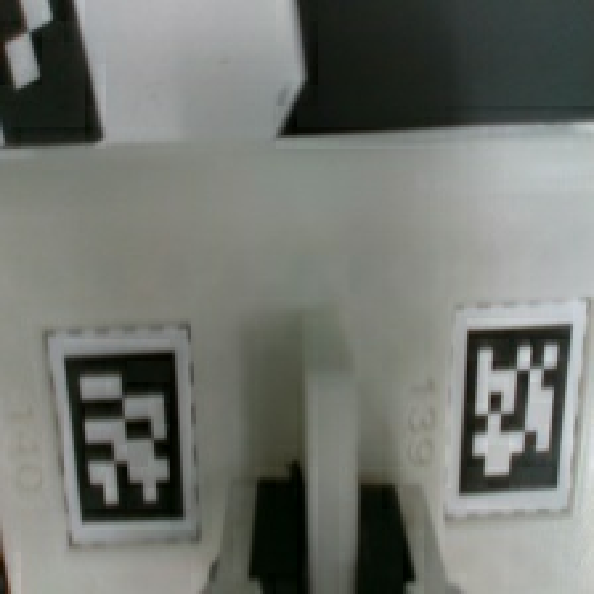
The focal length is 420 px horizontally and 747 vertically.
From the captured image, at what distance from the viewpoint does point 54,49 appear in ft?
0.335

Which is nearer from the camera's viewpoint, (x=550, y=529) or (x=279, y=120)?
(x=550, y=529)

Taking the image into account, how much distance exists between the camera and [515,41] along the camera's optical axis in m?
0.105

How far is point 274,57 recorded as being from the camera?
0.104m

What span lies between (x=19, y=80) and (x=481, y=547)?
121mm

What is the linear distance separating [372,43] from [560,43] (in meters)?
0.048

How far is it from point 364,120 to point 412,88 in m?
0.013

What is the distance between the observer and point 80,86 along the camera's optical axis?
10.4 cm

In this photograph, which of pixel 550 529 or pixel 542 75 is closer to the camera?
pixel 550 529

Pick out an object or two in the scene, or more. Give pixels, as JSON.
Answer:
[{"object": "panel", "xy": [293, 266]}, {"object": "raised white rib", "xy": [324, 399]}]

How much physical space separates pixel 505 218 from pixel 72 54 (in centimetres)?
9.9

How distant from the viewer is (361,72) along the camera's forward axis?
4.17 inches

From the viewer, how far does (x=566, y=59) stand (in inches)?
4.19

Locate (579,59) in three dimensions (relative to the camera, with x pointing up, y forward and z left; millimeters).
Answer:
(33, 107, -71)

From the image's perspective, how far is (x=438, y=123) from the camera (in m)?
0.109

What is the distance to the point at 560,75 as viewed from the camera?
107mm

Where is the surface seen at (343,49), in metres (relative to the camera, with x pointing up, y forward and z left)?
(0.034, 0.105, -0.011)
